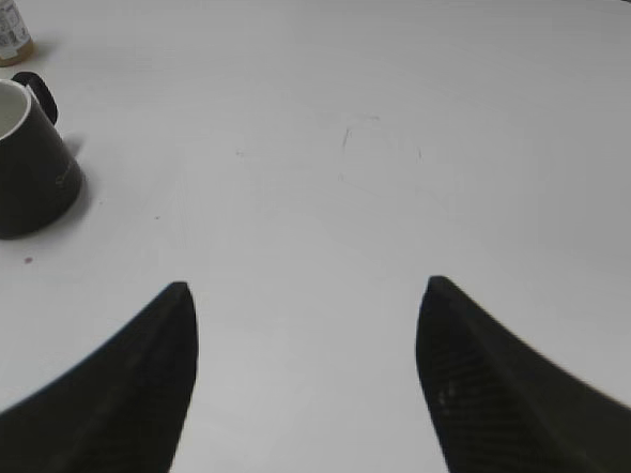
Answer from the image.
How far must I push the gripper forward so the fingertips line up with the black mug (m)? 0.259 meters
Determine the left-right offset of the black mug from the fingertips. [m] 0.197 meters left
